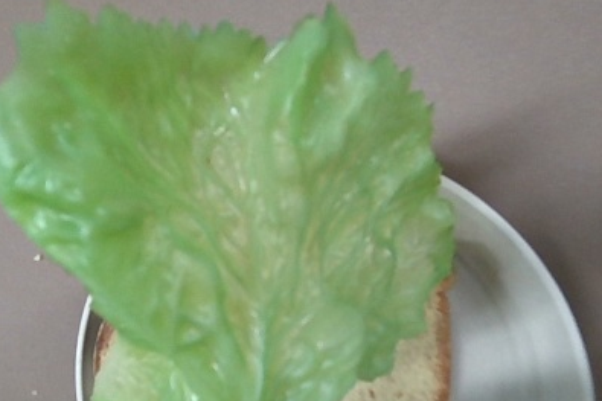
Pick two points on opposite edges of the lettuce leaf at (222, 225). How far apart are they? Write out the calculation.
Actual size ≈ 10.9 cm
Endpoints: (19, 55), (390, 367)
Size in the image = √((390 − 19)² + (367 − 55)²) = 485 px
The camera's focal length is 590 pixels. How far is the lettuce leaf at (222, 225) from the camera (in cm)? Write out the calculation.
Distance = focal length × actual size / size in the image = 590 × 10.9 / 485 = 13.3 cm
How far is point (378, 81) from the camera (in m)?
0.128
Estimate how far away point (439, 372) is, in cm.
21.0
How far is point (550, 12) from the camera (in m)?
0.204
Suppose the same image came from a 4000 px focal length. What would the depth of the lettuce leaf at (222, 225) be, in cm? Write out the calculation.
Distance = focal length × actual size / size in the image = 4000 × 10.9 / 485 = 89.9 cm
